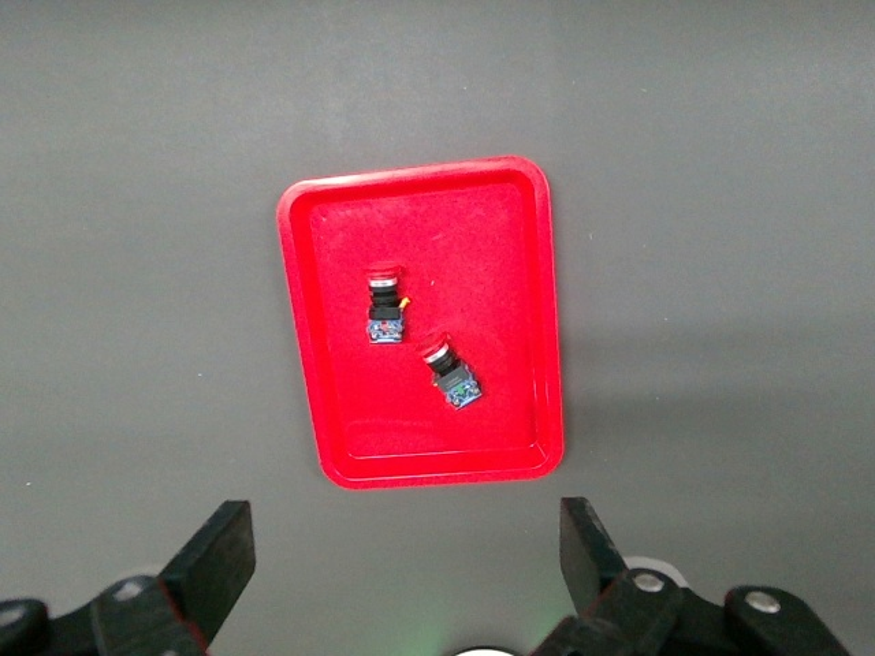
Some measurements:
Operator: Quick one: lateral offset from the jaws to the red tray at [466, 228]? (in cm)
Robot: Right by 3.5 centimeters
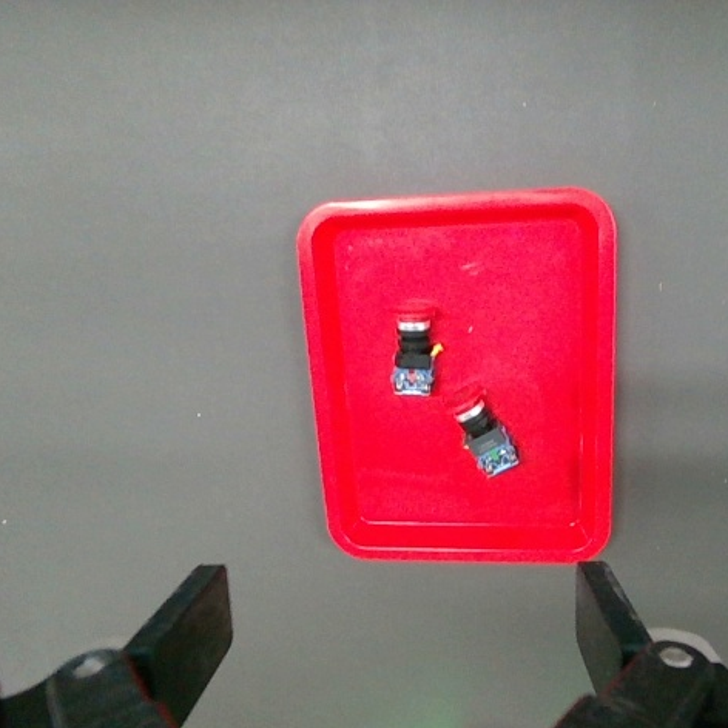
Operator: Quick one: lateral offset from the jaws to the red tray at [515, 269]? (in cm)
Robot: Right by 7.3 centimeters
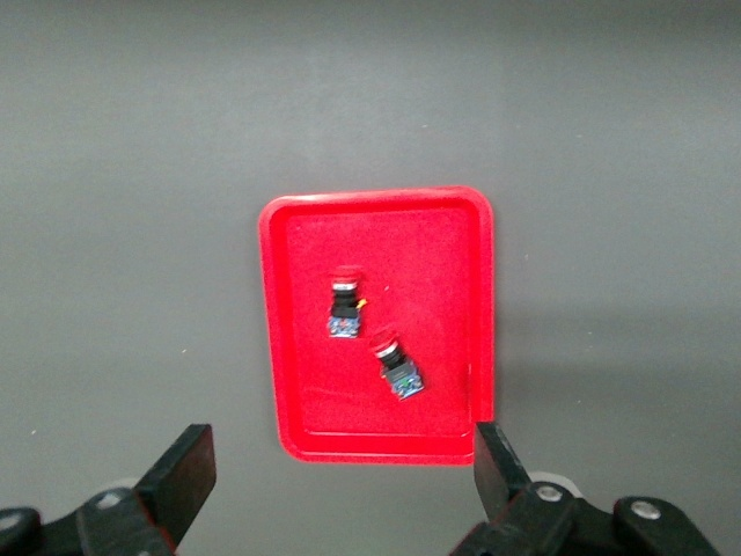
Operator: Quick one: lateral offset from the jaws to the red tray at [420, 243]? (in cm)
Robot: Right by 6.5 centimeters
